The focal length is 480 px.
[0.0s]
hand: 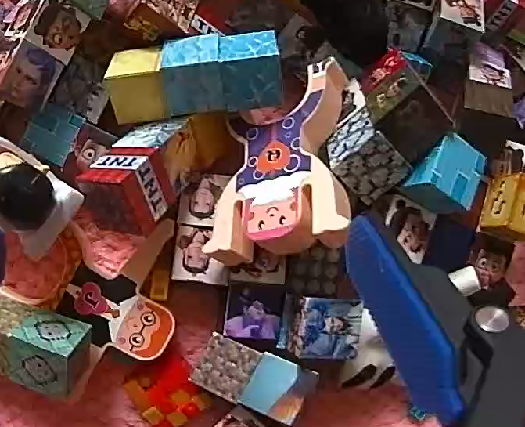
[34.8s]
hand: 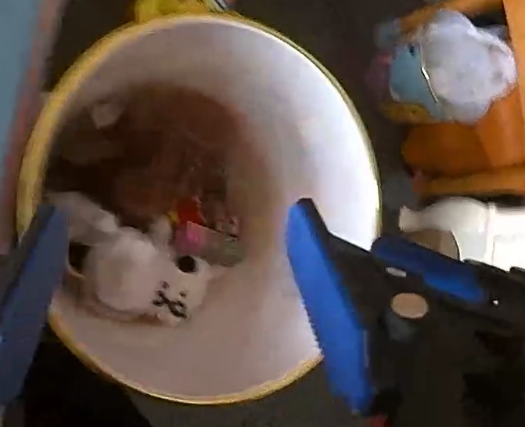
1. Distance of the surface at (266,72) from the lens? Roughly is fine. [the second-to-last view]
156 mm
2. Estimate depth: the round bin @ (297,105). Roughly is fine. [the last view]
367 mm
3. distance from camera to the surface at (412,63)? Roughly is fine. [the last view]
850 mm
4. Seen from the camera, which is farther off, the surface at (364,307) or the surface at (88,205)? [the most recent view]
the surface at (88,205)
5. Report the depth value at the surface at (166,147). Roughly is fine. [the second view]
422 mm
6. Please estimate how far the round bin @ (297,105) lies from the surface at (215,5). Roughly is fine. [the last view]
472 mm
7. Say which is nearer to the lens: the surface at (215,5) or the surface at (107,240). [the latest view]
the surface at (107,240)
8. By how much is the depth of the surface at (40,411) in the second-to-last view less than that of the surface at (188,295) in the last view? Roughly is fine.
253 mm
